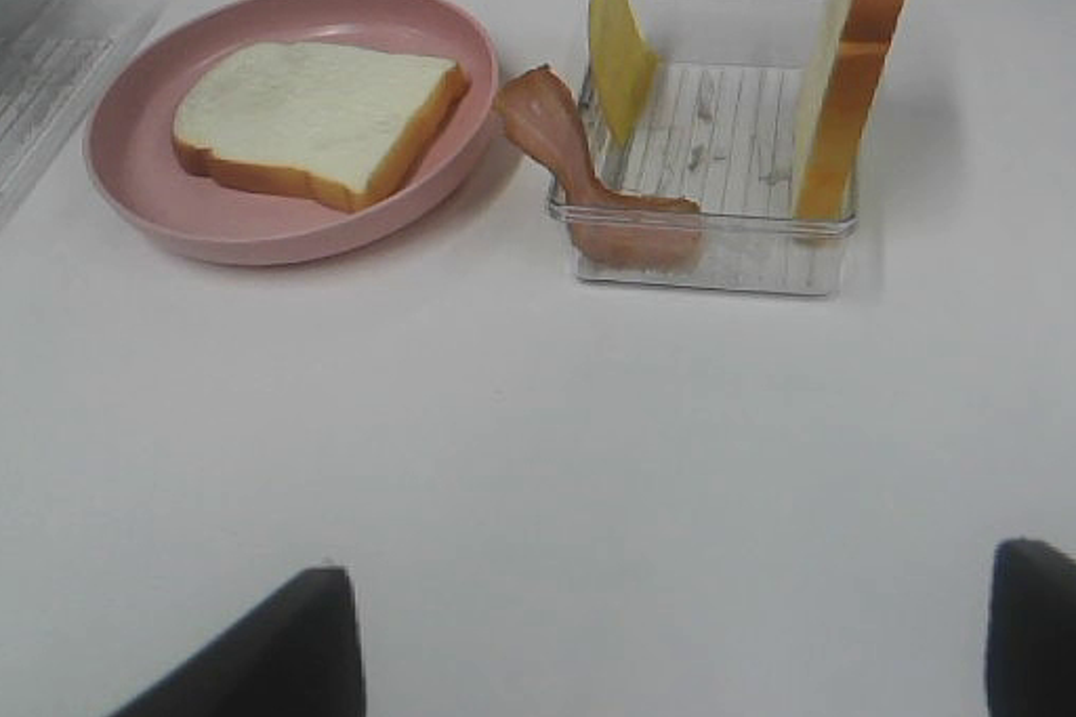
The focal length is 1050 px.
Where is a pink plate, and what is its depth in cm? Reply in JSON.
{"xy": [207, 221], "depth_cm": 50.9}
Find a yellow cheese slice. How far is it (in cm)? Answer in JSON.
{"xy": [623, 59], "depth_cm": 53.8}
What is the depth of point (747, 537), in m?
0.393
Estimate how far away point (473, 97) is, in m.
0.549
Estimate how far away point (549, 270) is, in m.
0.488
